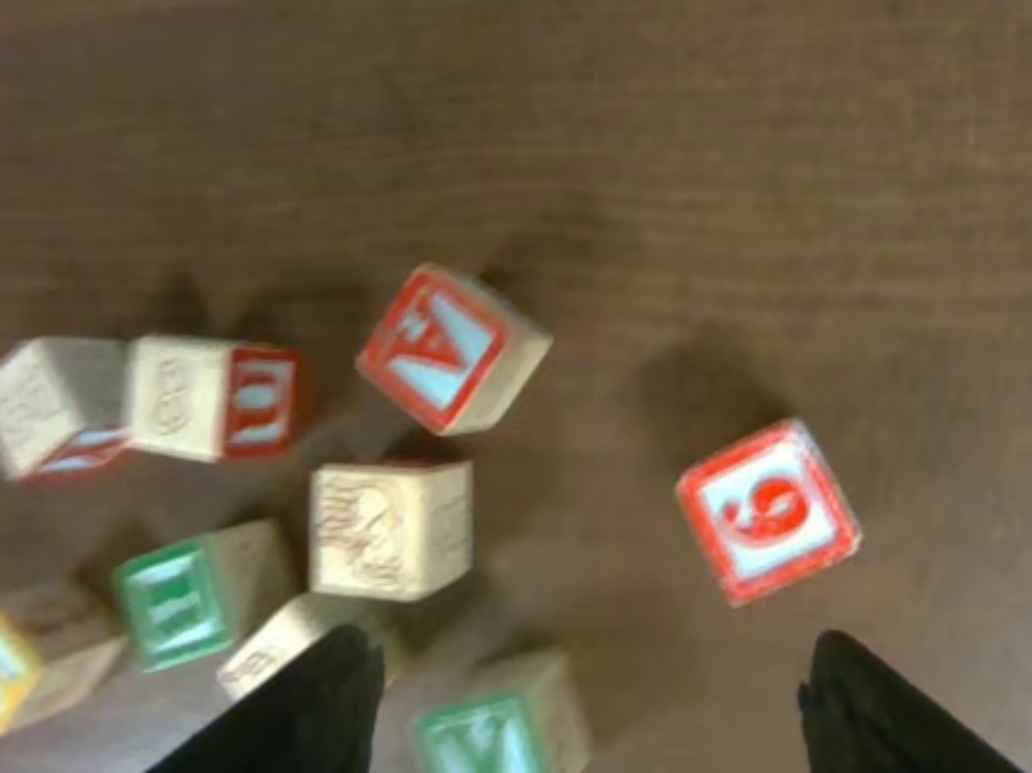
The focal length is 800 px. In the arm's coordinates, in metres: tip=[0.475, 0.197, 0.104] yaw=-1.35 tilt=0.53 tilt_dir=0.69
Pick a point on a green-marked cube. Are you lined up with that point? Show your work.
Green-marked cube: pixel (503, 744)
Going straight down, the gripper lands at: (702, 529)
Error right in the image: about -0.041 m
Error up in the image: about -0.047 m
Image right, in the arm's axes = (cos(yaw), sin(yaw)) = (cos(-1.35), sin(-1.35)) = (0.219, -0.976)
Image up, in the arm's axes = (-sin(yaw), cos(yaw)) = (0.976, 0.219)
Move = error right * image right + error up * image up = -0.041 * (0.219, -0.976) + (-0.047) * (0.976, 0.219) = (-0.055, 0.030) m
New position = tip + move = (0.475, 0.197) + (-0.055, 0.030) = (0.420, 0.227) m
Distance to move = sqrt((-0.055)^2 + 0.030^2) = 0.063 m
Lined up (within 0.02 m)? 0.063 >= 0.02, so no
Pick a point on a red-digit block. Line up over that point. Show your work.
Red-digit block: pixel (777, 528)
Going straight down, the gripper lands at: (702, 529)
Error right in the image: about 0.020 m
Error up in the image: about 0.006 m
Image right, in the arm's axes = (cos(yaw), sin(yaw)) = (cos(-1.35), sin(-1.35)) = (0.219, -0.976)
Image up, in the arm's axes = (-sin(yaw), cos(yaw)) = (0.976, 0.219)
Move = error right * image right + error up * image up = 0.020 * (0.219, -0.976) + 0.006 * (0.976, 0.219) = (0.010, -0.018) m
New position = tip + move = (0.475, 0.197) + (0.010, -0.018) = (0.485, 0.179) m
Distance to move = sqrt(0.010^2 + (-0.018)^2) = 0.021 m
Already lined up (within 0.02 m)? 0.021 >= 0.02, so no
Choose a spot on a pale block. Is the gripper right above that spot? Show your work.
Pale block: pixel (387, 510)
Going straight down, the gripper lands at: (702, 529)
Error right in the image: about -0.071 m
Error up in the image: about 0.006 m
Image right, in the arm's axes = (cos(yaw), sin(yaw)) = (cos(-1.35), sin(-1.35)) = (0.219, -0.976)
Image up, in the arm's axes = (-sin(yaw), cos(yaw)) = (0.976, 0.219)
Move = error right * image right + error up * image up = -0.071 * (0.219, -0.976) + 0.006 * (0.976, 0.219) = (-0.010, 0.071) m
New position = tip + move = (0.475, 0.197) + (-0.010, 0.071) = (0.465, 0.268) m
Distance to move = sqrt((-0.010)^2 + 0.071^2) = 0.072 m
Lined up (within 0.02 m)? 0.072 >= 0.02, so no
